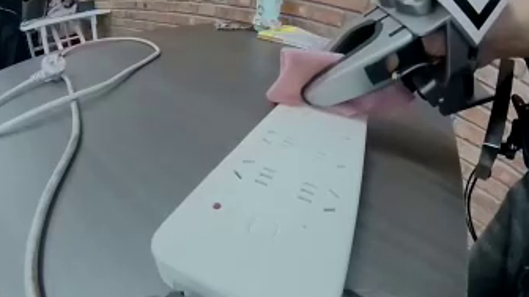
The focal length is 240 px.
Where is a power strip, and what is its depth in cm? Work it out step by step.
Position in the image: (270, 212)
Opposite edges: (185, 200), (351, 238)
Size in pixels = sqrt((351 - 185)^2 + (238 - 200)^2) = 170 px
Real size ≈ 8.3 cm
Distance = focal length * real size / size in pixels = 240 * 8.3 / 170 = 11.7 cm
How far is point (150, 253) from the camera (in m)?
0.12
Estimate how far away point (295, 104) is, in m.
0.21
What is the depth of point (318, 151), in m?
0.16
